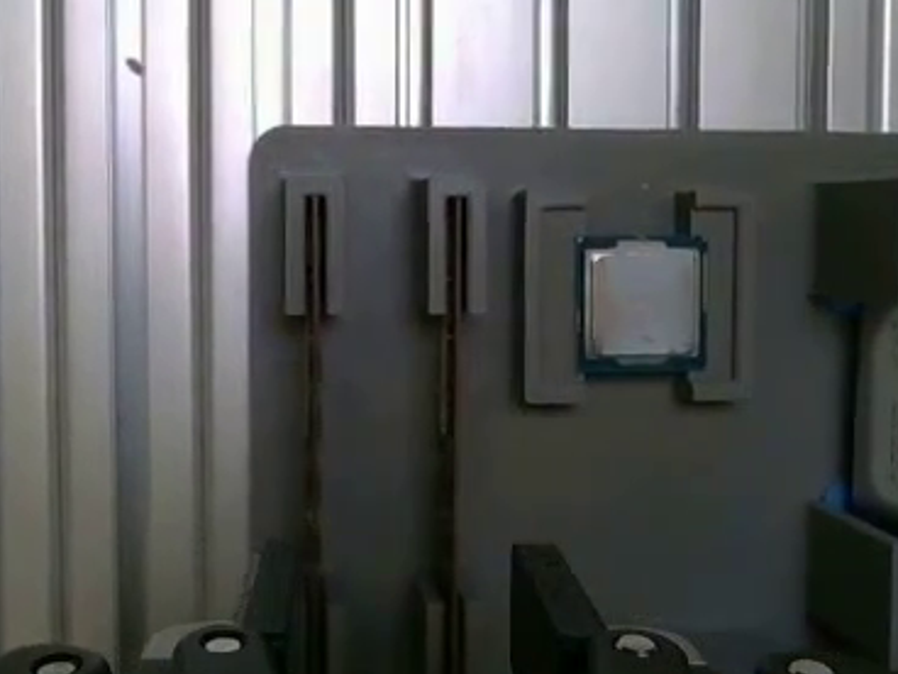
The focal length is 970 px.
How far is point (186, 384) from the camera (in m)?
0.267
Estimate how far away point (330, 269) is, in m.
0.249
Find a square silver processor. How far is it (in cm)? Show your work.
Position in the image: (642, 286)
Edge pixels: (642, 240), (642, 362)
Span in pixels = 362 − 240 = 122 px
Real span ≈ 3.3 cm
Distance = focal length × real span / span in pixels = 970 × 3.3 / 122 = 26.2 cm
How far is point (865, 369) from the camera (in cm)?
26.7
